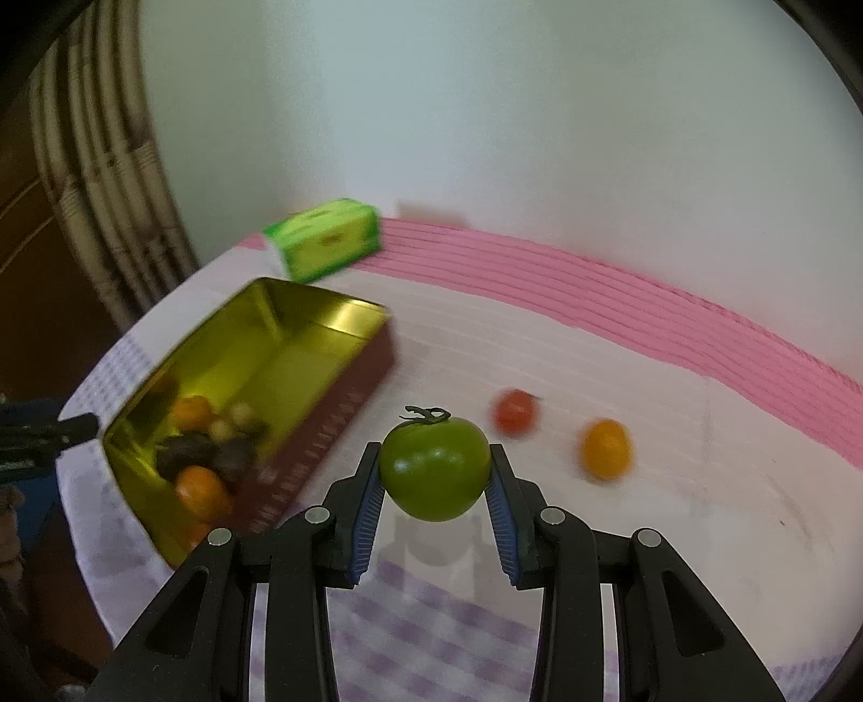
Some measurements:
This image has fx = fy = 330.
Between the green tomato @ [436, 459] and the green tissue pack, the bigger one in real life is the green tissue pack.
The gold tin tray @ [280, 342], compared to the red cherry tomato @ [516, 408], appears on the left side in the image.
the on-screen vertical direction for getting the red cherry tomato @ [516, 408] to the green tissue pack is up
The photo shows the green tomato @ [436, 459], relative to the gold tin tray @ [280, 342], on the right.
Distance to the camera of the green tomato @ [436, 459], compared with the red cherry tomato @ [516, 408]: closer.
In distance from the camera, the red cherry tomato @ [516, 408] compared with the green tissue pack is closer.
